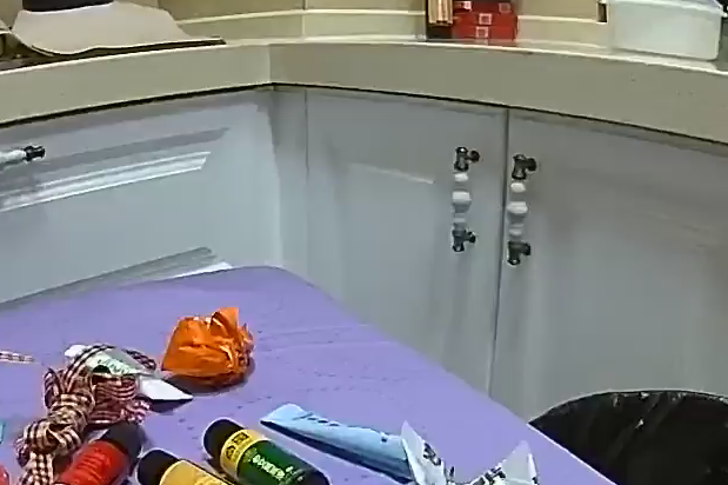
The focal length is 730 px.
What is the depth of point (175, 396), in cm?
39.1
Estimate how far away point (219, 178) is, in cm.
101.0
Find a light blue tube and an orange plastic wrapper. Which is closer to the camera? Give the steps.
Light blue tube: at (362, 445), depth ≈ 33.1 cm
Orange plastic wrapper: at (212, 350), depth ≈ 39.4 cm
Comparison: 33.1 < 39.4
Closer to the camera: light blue tube
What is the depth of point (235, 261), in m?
1.080
